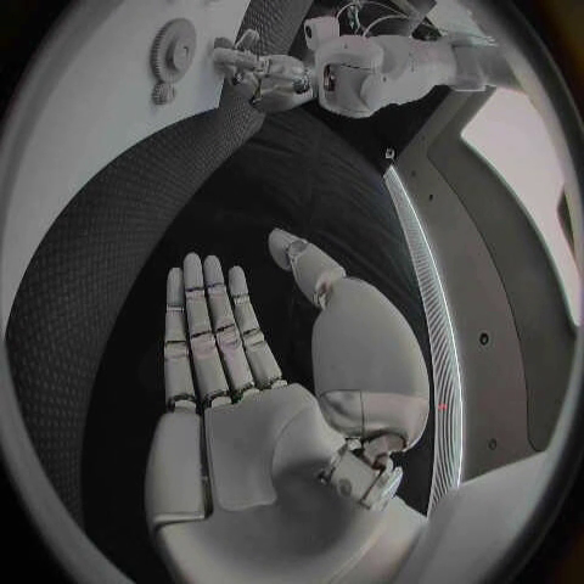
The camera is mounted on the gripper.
**Question:** Estimate the camera's range to the spot at (x=234, y=132). I need it in inches. Roughly is fine. Answer in JSON.
**Answer:** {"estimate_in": 14}

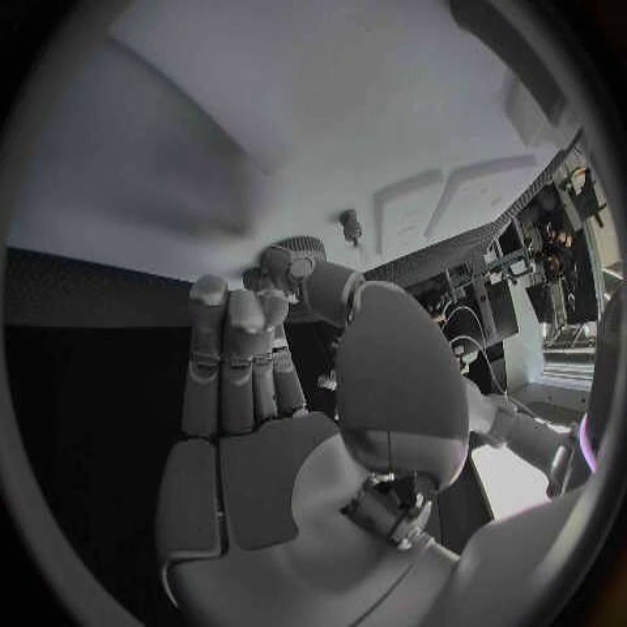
**Question:** Estimate the camera's range to the spot at (x=380, y=241). I need it in inches. Roughly is fine. Answer in JSON.
**Answer:** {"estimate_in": 7}

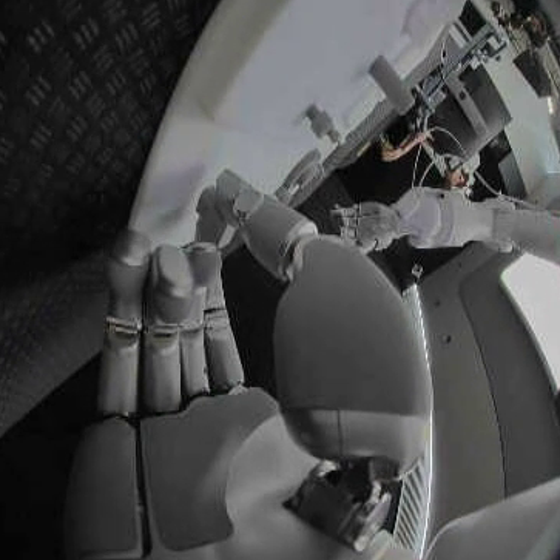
**Question:** Estimate the camera's range to the spot at (x=99, y=312). I need it in inches. Roughly is fine. Answer in JSON.
**Answer:** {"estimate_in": 5}

